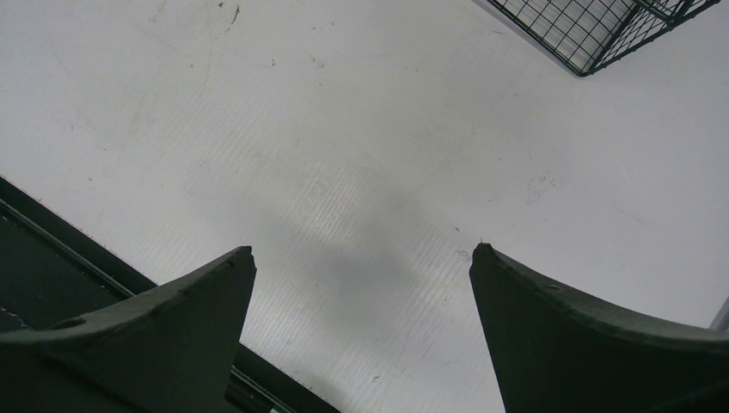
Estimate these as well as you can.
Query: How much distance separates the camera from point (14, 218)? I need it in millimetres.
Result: 323 mm
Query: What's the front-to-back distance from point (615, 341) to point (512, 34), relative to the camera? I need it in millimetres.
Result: 259 mm
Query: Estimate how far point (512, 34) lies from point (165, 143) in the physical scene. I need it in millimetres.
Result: 318 mm
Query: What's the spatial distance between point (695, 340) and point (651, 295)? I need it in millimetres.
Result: 331 mm
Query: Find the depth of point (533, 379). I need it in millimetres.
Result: 95 mm
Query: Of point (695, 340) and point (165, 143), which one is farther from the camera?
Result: point (165, 143)
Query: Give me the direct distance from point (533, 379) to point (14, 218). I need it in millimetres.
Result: 421 mm
